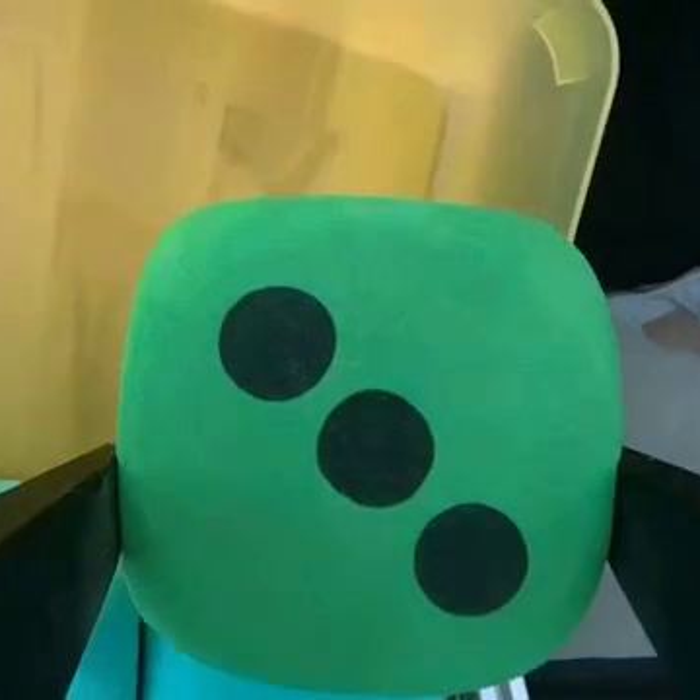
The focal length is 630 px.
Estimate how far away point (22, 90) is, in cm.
17.8
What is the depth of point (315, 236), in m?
0.094
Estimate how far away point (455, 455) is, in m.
0.094
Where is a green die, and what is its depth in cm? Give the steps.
Position in the image: (370, 430)
Opposite edges: (121, 426), (616, 464)
Apparent size = √((616 − 121)² + (464 − 426)²) = 496 px
True size ≈ 7.5 cm
Depth = focal length × true size ÷ apparent size = 630 × 7.5 ÷ 496 = 9.5 cm
